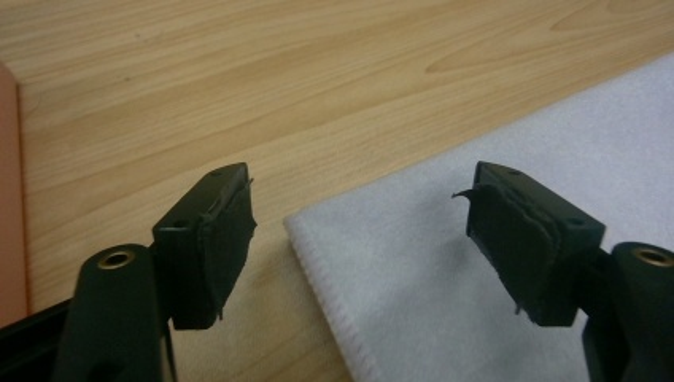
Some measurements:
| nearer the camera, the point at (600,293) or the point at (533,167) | The point at (600,293). |
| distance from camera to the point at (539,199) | 77 millimetres. |
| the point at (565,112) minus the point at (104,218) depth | 30 millimetres. |
